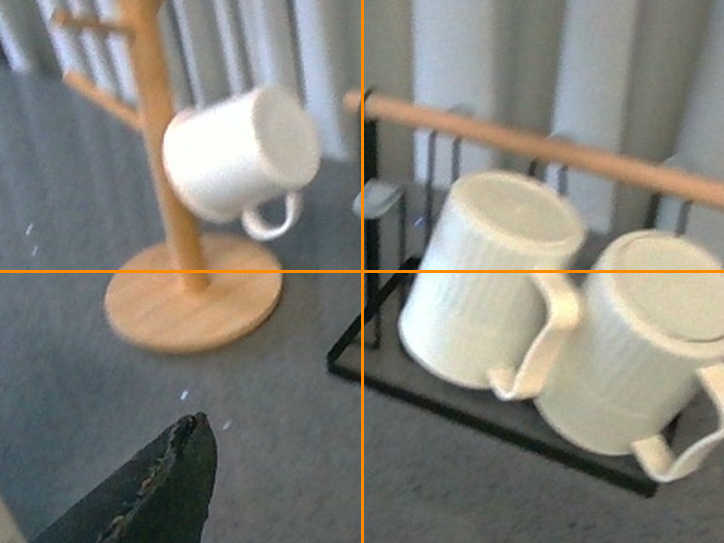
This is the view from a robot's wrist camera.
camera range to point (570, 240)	37.0 centimetres.
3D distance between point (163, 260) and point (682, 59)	43.4 centimetres.
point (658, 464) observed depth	36.9 centimetres.
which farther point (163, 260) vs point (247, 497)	Point (163, 260).
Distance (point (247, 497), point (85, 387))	14.8 centimetres.
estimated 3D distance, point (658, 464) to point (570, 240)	12.6 centimetres.
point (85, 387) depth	50.4 centimetres.
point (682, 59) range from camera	54.3 centimetres.
